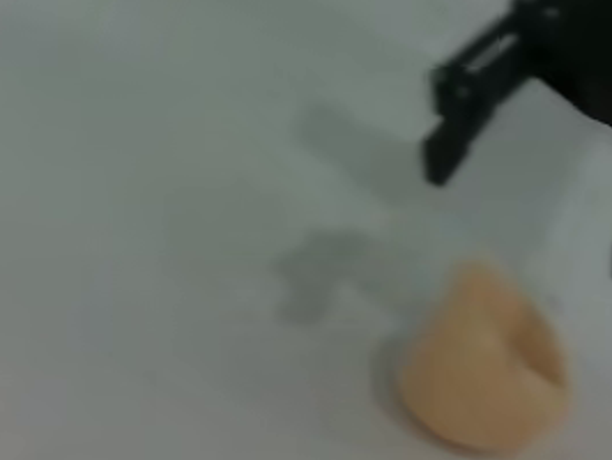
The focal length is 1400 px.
Planning a pinch grasp: is the pastry at 482,362 narrower than the 10 cm finger gap? Answer yes or no. yes
please estimate depth for the pastry at 482,362 41.9 cm
